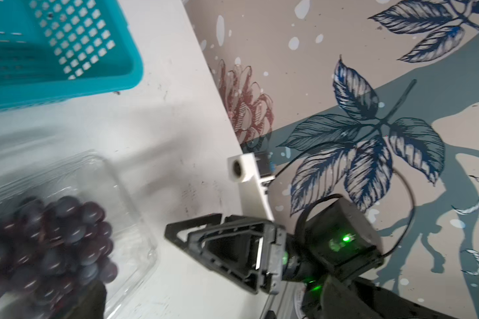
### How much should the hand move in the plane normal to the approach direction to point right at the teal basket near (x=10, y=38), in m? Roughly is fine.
Left 0.22 meters, then up 0.09 meters.

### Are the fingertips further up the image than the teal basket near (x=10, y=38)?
No.

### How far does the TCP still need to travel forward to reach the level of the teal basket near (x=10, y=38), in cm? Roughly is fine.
21 centimeters.

